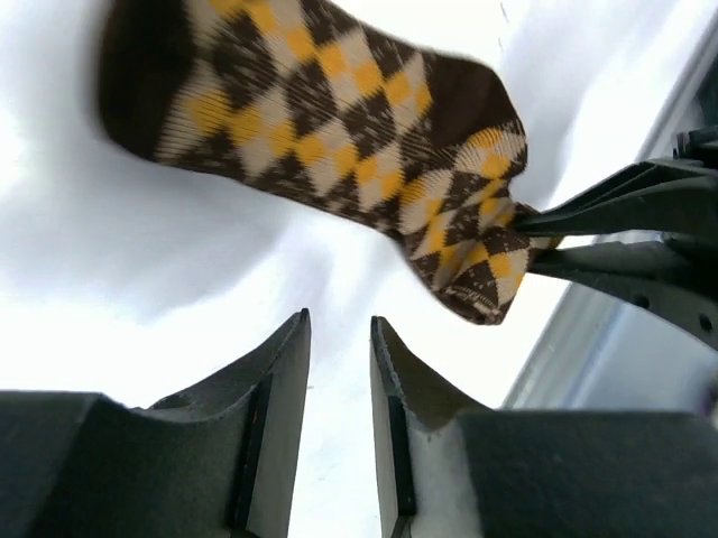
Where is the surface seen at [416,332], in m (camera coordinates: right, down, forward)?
(0.035, 0.035, 0.257)

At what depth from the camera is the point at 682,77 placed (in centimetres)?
34.6

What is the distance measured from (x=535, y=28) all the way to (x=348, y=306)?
191mm

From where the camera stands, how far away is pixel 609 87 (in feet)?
0.98

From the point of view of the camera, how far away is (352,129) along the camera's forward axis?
0.19m

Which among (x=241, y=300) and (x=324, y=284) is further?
(x=324, y=284)

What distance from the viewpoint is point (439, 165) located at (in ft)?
0.69

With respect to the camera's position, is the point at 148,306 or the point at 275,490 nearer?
the point at 275,490

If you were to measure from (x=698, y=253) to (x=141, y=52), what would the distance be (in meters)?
0.23

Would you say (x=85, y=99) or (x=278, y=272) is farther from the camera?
(x=278, y=272)

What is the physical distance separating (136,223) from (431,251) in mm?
142

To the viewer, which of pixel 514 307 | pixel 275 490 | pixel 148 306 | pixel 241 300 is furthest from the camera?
pixel 514 307

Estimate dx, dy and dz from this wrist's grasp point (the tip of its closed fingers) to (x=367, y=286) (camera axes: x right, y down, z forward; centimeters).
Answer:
(1.1, -1.0, 8.0)

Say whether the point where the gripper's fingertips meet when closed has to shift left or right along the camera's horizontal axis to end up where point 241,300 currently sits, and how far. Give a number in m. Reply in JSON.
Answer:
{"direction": "left", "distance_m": 0.045}

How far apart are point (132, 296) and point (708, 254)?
0.771ft

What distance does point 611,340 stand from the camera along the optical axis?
384 millimetres

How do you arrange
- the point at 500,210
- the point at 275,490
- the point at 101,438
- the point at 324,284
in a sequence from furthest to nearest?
the point at 500,210 → the point at 324,284 → the point at 275,490 → the point at 101,438

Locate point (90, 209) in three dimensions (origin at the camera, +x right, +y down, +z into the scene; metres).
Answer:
(-0.095, -0.022, 0.155)

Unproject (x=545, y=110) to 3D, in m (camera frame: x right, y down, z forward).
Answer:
(0.117, -0.100, 0.269)

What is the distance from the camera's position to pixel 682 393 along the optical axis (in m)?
0.51

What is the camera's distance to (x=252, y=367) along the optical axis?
9.5cm

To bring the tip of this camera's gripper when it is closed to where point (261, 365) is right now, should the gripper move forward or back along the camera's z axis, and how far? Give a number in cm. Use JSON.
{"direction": "back", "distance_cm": 5.4}

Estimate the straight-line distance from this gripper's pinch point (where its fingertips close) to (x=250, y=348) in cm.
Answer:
7.1

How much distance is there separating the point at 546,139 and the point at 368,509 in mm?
259

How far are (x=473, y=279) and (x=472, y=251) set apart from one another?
2.0 centimetres

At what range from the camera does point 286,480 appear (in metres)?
0.10

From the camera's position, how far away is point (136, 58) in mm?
143
